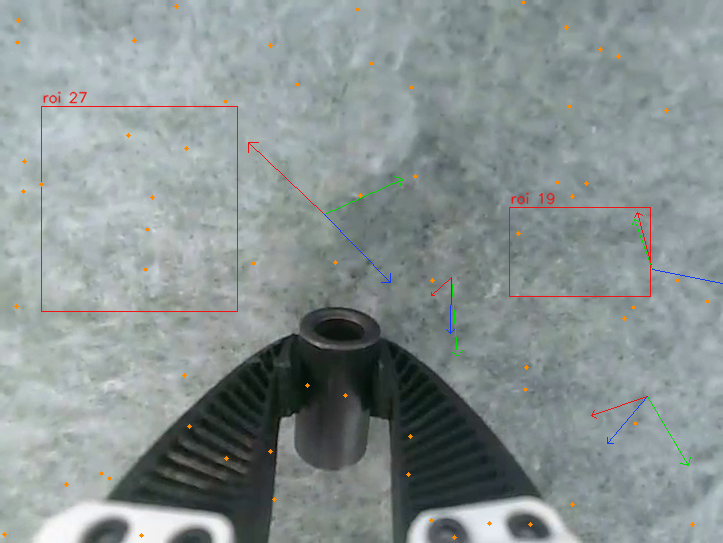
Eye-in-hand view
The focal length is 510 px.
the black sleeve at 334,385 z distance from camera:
4.4 inches
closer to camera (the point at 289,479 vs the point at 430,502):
the point at 430,502
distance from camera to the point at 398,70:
4.8 inches
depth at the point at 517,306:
5.3 inches
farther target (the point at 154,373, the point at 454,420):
the point at 154,373
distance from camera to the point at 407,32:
4.8 inches
